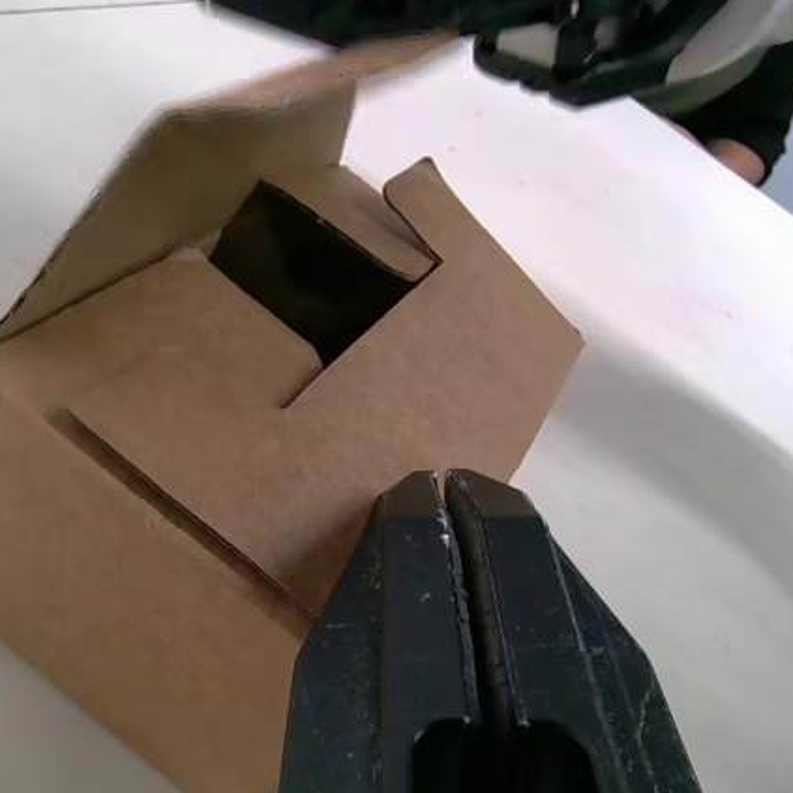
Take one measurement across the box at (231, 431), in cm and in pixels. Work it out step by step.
Real size ≈ 12.4 cm
Edges: (45, 672), (435, 171)
Size in pixels = √((435 − 45)² + (672 − 171)²) = 635 px
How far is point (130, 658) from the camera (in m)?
0.110
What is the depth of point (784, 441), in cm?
34.4
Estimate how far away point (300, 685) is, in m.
0.061
